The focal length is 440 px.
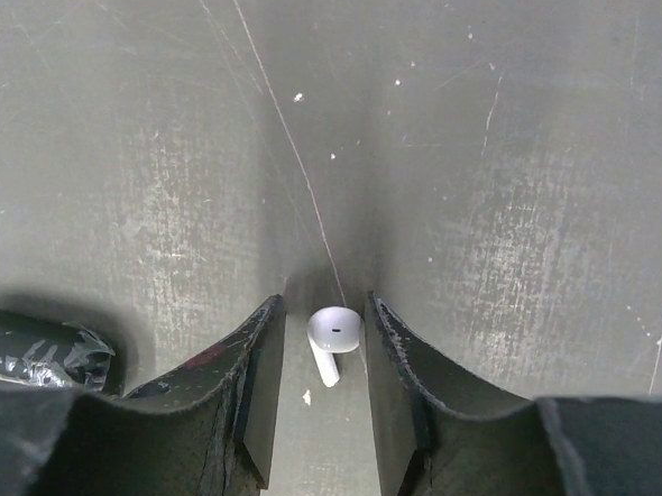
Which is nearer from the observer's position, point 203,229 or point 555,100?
point 555,100

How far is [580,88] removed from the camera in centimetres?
12.4

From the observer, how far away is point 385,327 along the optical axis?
11.1 cm

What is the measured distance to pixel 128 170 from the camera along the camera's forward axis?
14.6cm

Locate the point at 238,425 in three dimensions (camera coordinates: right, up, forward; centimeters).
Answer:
(-1.5, -2.9, 7.2)

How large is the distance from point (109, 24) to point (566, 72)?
0.14m

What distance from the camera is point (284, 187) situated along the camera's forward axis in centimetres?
14.2

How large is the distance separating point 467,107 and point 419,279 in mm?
56

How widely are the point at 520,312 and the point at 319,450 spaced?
0.09m

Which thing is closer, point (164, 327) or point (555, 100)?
point (555, 100)

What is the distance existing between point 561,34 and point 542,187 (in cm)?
4.3

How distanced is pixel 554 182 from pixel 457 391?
0.09 meters

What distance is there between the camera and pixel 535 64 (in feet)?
0.41

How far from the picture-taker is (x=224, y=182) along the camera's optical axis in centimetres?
14.4

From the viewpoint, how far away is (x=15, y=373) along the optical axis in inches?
5.72

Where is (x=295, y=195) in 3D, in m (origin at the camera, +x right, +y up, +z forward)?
(-0.011, 0.017, 0.143)

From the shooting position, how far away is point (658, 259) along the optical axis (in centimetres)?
13.6

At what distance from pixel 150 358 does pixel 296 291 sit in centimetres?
6.4

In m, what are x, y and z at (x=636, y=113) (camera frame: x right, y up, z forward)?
(0.089, 0.039, 0.125)

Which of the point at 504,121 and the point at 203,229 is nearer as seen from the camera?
the point at 504,121

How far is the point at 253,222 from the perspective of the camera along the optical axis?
0.481 ft
